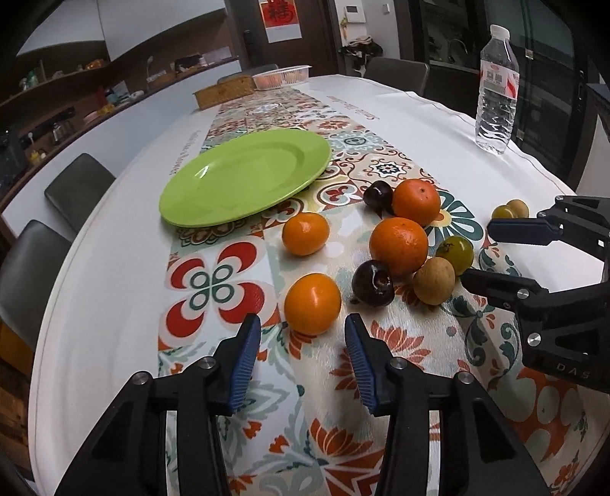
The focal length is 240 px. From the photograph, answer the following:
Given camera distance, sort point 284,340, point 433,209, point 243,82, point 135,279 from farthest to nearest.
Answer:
point 243,82 > point 135,279 > point 433,209 > point 284,340

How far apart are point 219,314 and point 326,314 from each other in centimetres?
7.9

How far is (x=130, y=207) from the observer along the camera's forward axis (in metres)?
0.309

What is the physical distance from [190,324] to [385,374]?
0.453 feet

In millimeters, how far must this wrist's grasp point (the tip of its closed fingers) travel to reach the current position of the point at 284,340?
19

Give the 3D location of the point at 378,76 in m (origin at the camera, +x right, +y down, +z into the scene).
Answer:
(0.287, -0.690, 0.651)

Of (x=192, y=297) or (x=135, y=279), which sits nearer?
(x=192, y=297)

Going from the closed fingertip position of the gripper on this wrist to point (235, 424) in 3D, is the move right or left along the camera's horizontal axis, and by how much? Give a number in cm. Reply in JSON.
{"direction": "left", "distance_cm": 3.8}

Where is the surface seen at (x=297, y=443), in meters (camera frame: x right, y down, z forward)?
(-0.002, 0.097, 0.095)

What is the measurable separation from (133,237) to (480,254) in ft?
1.231

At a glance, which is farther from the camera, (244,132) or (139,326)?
(244,132)

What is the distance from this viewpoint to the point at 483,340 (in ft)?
0.356

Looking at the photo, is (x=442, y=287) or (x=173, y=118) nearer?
(x=442, y=287)

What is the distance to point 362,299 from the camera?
12.9cm

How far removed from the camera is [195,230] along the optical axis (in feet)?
0.731

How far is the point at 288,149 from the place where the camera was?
0.945ft

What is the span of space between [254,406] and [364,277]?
9.7cm

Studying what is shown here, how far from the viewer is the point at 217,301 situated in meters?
0.163

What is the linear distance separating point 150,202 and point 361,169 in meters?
0.307

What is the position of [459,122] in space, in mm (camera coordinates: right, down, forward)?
(327, -285, 345)

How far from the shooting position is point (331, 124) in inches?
14.06

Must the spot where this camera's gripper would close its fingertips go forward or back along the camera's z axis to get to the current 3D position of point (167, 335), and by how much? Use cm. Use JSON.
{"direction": "forward", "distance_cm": 1.9}

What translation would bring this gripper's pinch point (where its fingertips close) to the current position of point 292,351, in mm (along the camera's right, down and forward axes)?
(-6, 20, 1)

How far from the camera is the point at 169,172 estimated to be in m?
0.358

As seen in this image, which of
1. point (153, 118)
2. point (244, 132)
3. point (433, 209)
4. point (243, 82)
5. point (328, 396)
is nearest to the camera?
point (328, 396)

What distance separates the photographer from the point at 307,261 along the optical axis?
0.173 meters

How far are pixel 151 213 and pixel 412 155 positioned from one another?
35.9 cm
